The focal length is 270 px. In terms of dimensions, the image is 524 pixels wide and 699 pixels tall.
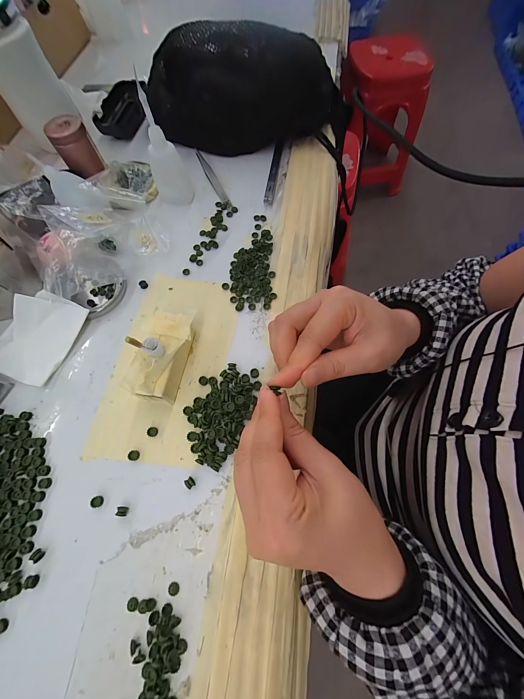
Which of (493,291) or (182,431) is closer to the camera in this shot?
(182,431)

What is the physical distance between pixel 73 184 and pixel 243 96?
0.777 feet

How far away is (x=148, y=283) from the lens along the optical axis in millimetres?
305

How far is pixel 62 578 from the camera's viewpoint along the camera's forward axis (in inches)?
8.18

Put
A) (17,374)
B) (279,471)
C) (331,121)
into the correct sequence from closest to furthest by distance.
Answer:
1. (279,471)
2. (17,374)
3. (331,121)

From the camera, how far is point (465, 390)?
0.21m

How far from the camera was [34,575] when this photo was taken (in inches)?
8.13

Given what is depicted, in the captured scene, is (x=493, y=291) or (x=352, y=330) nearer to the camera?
(x=352, y=330)

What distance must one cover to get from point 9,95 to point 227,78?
10.79 inches

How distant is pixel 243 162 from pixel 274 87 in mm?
89

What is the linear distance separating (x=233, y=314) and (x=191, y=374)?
3.05 inches

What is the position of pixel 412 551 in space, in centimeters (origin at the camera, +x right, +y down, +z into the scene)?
(10.1, 13.6, 18.0)

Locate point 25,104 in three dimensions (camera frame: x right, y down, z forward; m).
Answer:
(-0.304, -0.314, 0.343)

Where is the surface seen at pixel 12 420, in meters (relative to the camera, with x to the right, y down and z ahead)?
(-0.232, 0.066, 0.249)

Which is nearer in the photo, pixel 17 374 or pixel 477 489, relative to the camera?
pixel 477 489

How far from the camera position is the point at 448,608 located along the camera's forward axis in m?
0.16

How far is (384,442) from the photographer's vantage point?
316 millimetres

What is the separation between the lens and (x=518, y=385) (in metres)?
0.18

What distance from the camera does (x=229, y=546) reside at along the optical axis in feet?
0.69

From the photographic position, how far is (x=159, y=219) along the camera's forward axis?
1.084ft

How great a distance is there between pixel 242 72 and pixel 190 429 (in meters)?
0.42

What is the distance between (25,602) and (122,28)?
3.111 ft

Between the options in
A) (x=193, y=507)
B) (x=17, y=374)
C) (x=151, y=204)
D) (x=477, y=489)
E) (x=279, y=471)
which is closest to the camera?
(x=279, y=471)
